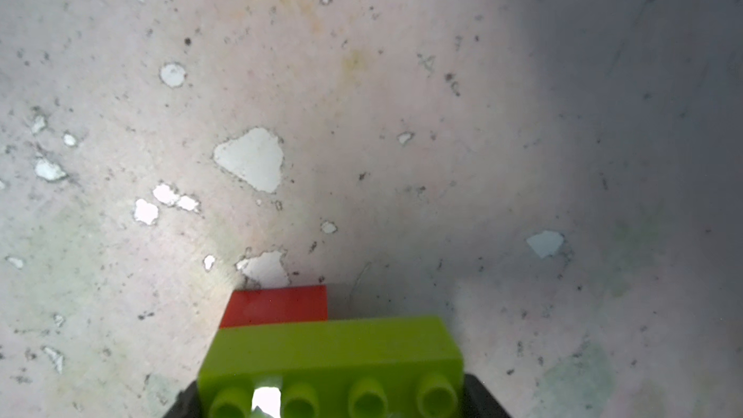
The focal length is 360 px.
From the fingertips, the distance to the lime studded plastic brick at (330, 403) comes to 1.4cm.
